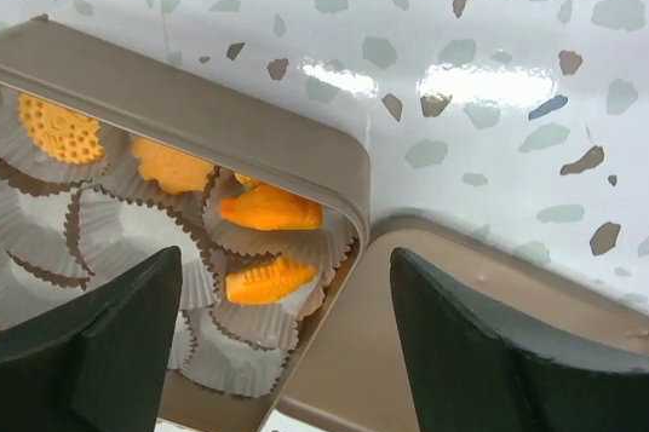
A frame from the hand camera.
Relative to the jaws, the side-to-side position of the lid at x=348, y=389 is 4 cm to the right.
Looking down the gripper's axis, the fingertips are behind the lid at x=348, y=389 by 3 cm.
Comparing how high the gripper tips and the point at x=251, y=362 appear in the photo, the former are higher.
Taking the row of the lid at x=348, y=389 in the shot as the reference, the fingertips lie above it.
